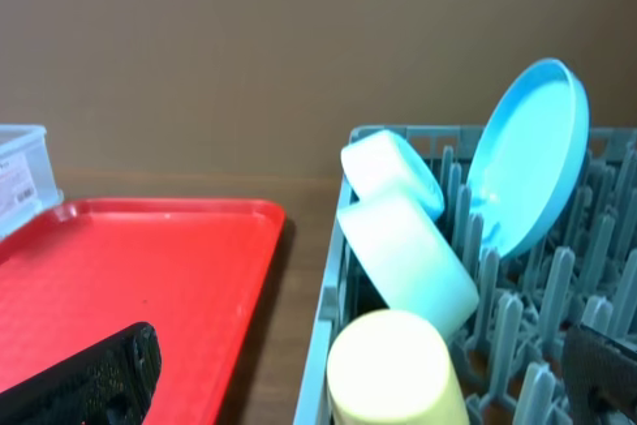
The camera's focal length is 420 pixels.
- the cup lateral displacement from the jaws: 1.3 cm to the right
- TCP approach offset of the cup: 6.7 cm
